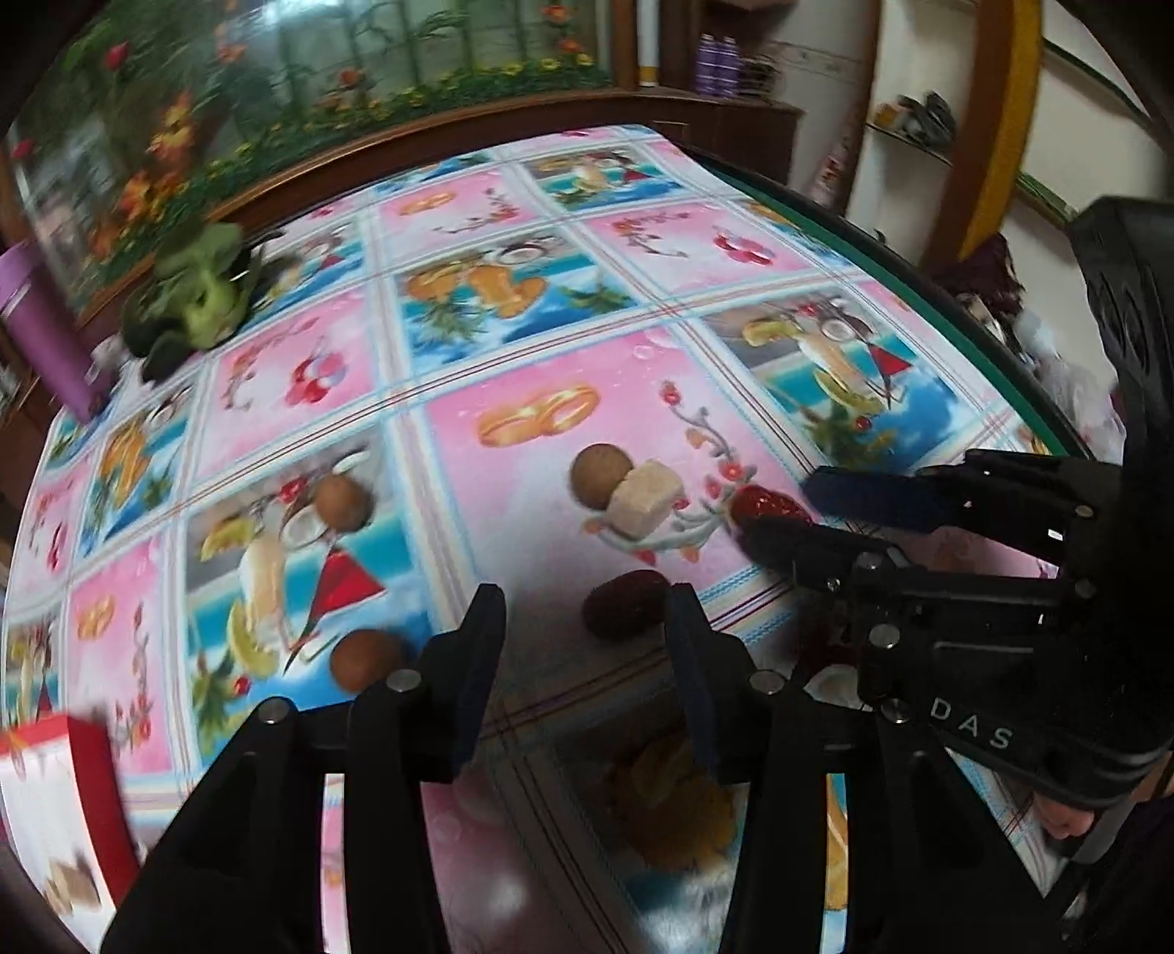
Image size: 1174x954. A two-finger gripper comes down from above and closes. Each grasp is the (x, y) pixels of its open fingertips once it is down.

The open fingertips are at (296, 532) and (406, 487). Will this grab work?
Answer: Yes

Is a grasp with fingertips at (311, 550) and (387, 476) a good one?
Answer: Yes

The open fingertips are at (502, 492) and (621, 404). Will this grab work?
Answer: No

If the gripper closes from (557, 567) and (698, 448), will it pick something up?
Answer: Yes

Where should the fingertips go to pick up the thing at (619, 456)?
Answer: [[572, 536], [667, 456]]

